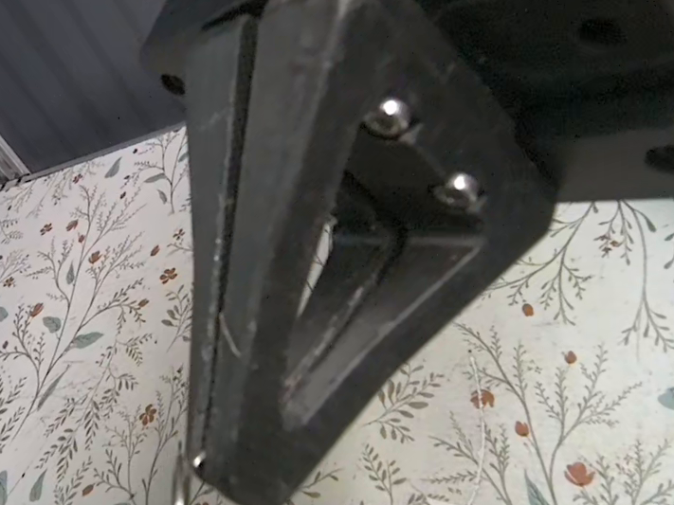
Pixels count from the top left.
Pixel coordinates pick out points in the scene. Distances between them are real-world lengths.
The direct distance between pixel <451, 174> and pixel <115, 154> works out to 64.9 centimeters.
With pixel <451, 174> set to zero depth, pixel <6, 28> sits at 55.7 centimeters.
In the real scene, pixel <428, 156> and pixel <6, 28> are separated by 72.7 centimeters, point to point.
The difference in camera distance, pixel <115, 154> minus pixel <216, 354>, is 59.3 centimeters.
